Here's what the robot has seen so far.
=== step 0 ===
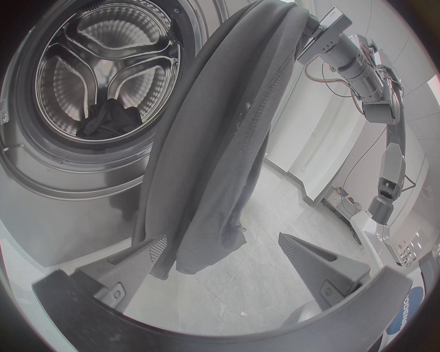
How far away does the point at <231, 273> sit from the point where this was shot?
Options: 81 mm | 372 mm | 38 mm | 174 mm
372 mm
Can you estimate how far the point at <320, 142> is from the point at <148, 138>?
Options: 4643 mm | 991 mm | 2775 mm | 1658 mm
2775 mm
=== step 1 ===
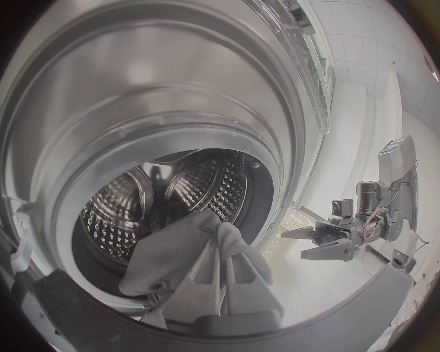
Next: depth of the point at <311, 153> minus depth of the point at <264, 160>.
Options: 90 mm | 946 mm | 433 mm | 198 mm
90 mm
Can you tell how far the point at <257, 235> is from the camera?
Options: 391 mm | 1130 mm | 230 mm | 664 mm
230 mm
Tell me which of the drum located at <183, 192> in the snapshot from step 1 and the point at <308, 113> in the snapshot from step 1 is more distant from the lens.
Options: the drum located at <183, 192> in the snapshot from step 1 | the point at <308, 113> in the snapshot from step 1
the drum located at <183, 192> in the snapshot from step 1
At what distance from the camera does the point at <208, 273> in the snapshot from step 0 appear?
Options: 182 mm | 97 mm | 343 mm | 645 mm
343 mm
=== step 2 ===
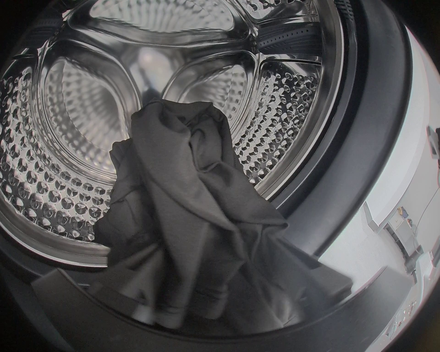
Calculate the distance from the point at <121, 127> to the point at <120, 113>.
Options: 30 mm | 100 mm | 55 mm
30 mm
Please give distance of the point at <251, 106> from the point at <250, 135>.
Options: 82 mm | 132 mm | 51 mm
82 mm
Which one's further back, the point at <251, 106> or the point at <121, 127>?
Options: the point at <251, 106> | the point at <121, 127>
the point at <251, 106>
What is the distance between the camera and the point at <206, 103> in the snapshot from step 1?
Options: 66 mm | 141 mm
66 mm
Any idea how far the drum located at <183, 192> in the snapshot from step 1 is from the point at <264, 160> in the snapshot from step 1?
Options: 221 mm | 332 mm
332 mm
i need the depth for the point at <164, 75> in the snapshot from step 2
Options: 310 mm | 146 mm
146 mm
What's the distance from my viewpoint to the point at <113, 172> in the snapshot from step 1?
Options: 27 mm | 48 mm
48 mm
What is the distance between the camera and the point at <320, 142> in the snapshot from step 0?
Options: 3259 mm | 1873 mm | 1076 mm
1873 mm
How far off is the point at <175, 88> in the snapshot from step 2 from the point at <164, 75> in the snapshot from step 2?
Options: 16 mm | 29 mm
29 mm
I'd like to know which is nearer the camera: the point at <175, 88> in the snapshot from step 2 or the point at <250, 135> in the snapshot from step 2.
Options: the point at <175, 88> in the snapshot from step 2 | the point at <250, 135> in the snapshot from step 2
the point at <175, 88> in the snapshot from step 2
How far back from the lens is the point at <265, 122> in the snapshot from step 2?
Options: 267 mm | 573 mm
267 mm
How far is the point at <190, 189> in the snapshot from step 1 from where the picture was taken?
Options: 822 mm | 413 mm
413 mm
